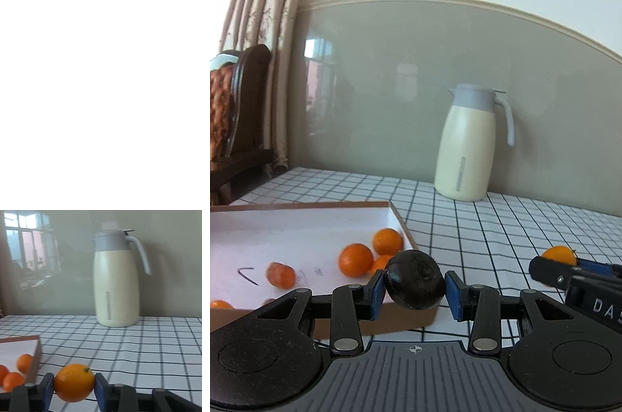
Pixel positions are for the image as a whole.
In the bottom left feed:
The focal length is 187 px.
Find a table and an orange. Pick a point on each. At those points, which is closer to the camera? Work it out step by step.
Table: at (179, 353), depth ≈ 35.5 cm
Orange: at (74, 382), depth ≈ 13.0 cm
Depths: 13.0 < 35.5
Closer: orange
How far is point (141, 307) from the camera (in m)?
0.610
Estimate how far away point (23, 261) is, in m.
0.718
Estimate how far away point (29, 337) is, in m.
0.417
